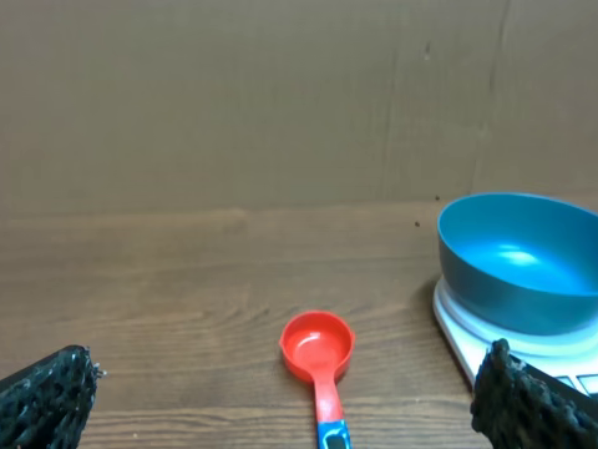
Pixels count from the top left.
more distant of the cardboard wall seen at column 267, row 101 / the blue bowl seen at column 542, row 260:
the cardboard wall
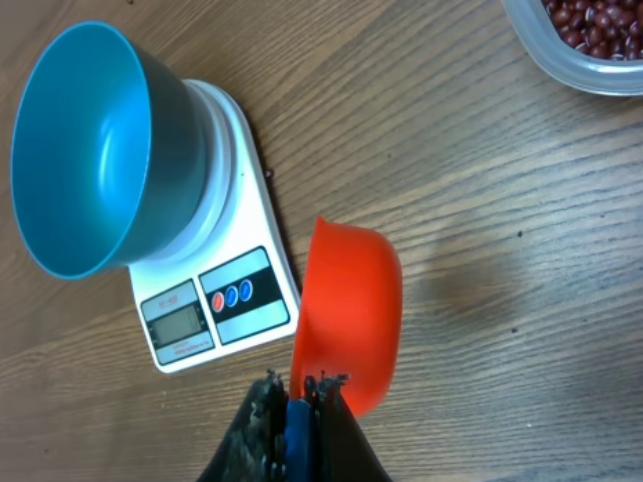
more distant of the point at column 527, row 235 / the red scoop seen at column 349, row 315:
the point at column 527, row 235
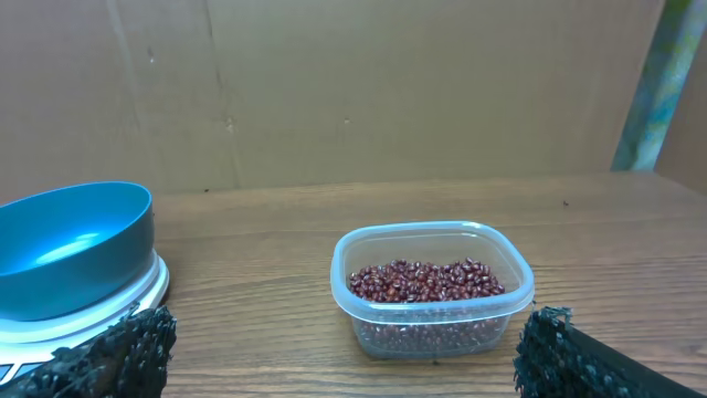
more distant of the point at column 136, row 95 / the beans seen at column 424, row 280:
the point at column 136, row 95
